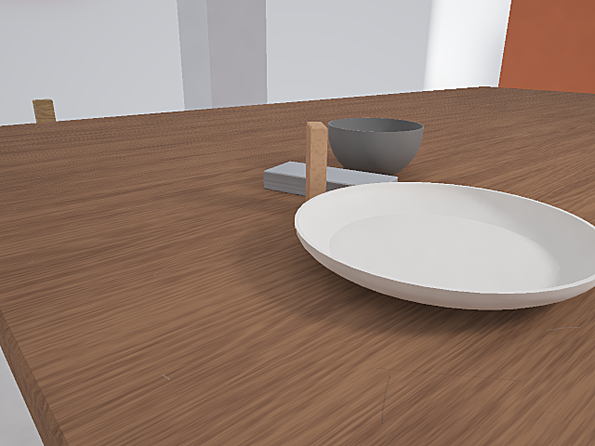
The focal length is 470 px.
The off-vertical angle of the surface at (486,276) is 90°.
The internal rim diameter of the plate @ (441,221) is 15 cm.
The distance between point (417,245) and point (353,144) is 15 cm.
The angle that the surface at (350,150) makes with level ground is 75°.
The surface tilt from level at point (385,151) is 76°.
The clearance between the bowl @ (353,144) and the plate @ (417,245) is 6 cm.
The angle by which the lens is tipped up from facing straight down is 70°.
